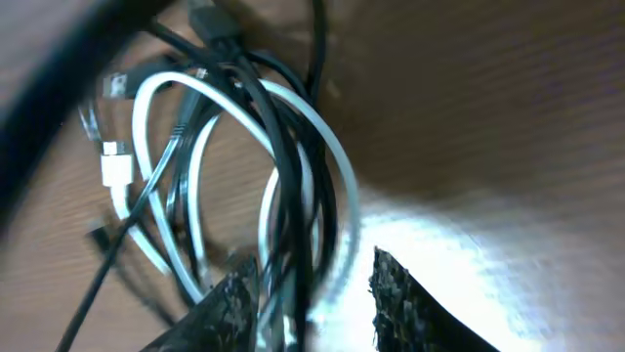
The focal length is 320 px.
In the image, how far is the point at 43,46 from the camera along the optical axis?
17.1 centimetres

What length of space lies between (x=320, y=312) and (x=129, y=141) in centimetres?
12.8

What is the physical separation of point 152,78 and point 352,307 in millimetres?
135

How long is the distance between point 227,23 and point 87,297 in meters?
0.192

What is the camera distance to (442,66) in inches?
4.22

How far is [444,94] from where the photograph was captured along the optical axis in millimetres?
109

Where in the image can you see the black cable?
(292, 211)

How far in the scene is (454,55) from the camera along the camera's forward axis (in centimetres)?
10.5

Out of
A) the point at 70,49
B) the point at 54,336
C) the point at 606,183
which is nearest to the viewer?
the point at 606,183

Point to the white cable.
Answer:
(352, 192)

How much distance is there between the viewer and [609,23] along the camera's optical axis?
0.297 ft

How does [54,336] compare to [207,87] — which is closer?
[207,87]

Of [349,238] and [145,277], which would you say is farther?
[145,277]

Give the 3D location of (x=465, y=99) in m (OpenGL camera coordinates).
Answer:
(0.053, 0.026, -0.107)

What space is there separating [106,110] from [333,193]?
12.8 cm

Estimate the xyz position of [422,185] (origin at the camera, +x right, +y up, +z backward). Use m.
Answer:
(0.042, -0.004, -0.117)

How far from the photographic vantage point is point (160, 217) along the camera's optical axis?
16.2cm

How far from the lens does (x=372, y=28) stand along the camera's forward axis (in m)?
0.113

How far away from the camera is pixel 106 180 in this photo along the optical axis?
166 millimetres
